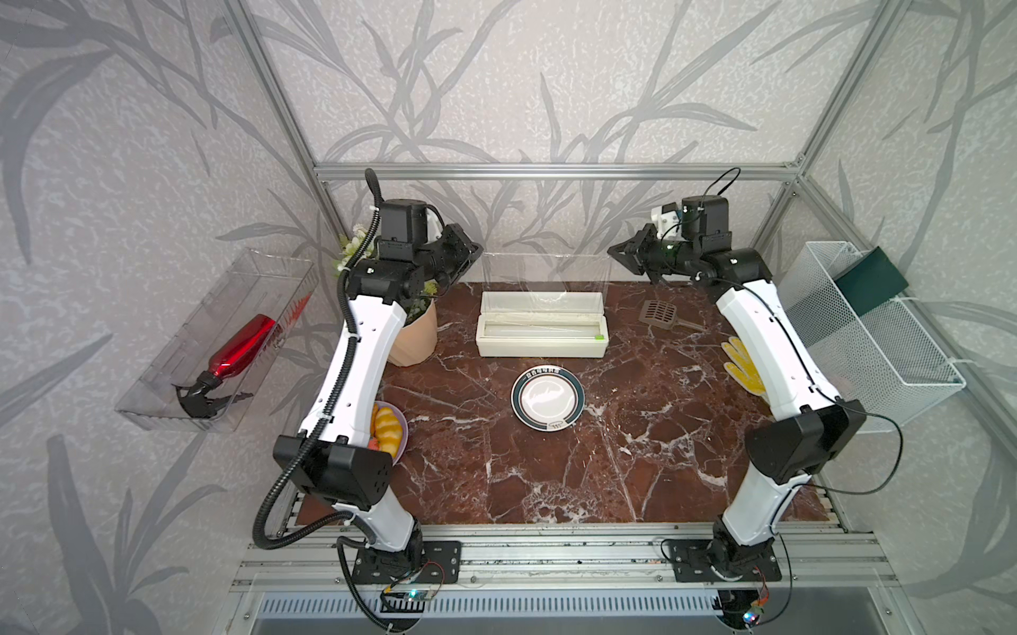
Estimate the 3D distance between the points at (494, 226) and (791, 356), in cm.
82.5
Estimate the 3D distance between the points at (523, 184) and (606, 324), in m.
0.427
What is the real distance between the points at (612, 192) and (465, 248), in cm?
55.9
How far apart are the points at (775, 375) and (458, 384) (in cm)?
72.7
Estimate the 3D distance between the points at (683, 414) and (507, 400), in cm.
43.4
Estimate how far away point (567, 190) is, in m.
1.031
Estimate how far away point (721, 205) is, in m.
0.566
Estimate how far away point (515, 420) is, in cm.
93.8
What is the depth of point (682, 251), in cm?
63.3
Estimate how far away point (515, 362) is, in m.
1.050
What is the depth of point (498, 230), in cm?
112.5
